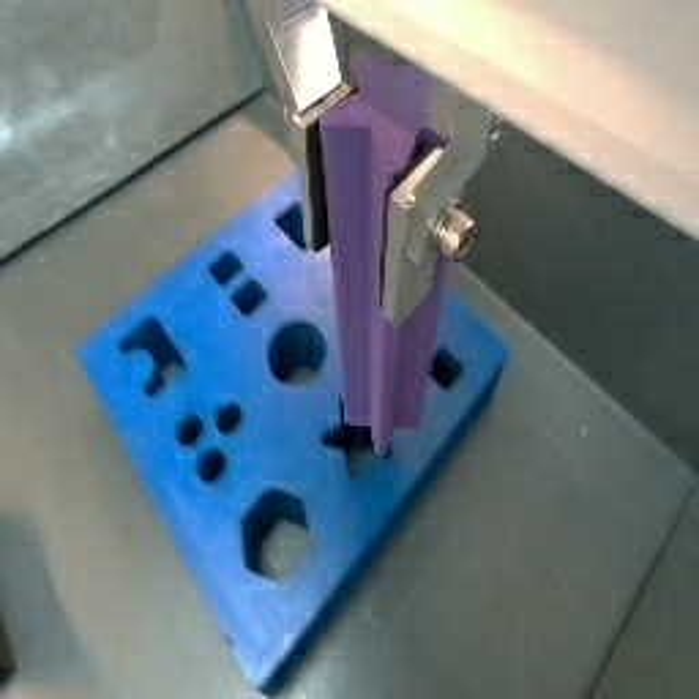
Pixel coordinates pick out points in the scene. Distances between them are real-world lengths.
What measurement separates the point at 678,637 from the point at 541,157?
0.244 meters

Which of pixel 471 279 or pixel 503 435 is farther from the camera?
pixel 471 279

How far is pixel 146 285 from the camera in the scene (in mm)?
406

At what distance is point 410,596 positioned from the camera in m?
0.279

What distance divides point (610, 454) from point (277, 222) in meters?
0.299

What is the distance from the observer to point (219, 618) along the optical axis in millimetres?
231

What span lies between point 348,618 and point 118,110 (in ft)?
1.489

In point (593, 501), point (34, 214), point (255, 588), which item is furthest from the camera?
point (34, 214)

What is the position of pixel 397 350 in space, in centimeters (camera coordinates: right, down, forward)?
(2.2, 0.0, 17.2)

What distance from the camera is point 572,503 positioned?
0.302 m

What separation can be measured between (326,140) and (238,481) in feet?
0.610

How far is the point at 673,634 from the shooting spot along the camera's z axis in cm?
25.2

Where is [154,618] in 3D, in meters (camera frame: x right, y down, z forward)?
(-0.124, 0.134, 0.279)

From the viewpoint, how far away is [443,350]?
1.006 ft

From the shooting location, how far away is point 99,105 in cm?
45.6

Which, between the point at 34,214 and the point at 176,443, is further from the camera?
the point at 34,214

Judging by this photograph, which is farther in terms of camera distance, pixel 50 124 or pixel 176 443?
pixel 50 124

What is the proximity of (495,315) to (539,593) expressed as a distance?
174 millimetres

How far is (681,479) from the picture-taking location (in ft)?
1.009

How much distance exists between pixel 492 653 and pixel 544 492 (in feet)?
0.307

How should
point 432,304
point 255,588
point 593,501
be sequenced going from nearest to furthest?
1. point 432,304
2. point 255,588
3. point 593,501

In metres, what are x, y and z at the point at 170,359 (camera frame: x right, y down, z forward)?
(-0.143, 0.006, 0.354)

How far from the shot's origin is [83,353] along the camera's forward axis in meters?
0.312
